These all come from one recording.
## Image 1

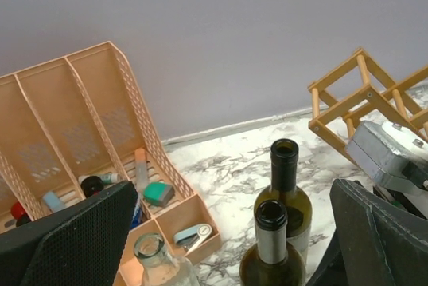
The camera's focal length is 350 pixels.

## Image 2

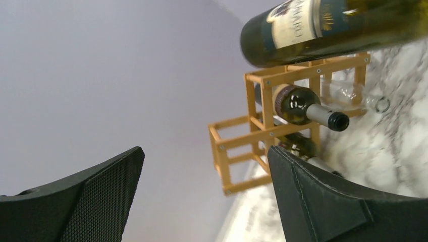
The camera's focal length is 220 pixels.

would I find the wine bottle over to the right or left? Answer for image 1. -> right
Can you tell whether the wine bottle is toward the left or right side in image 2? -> right
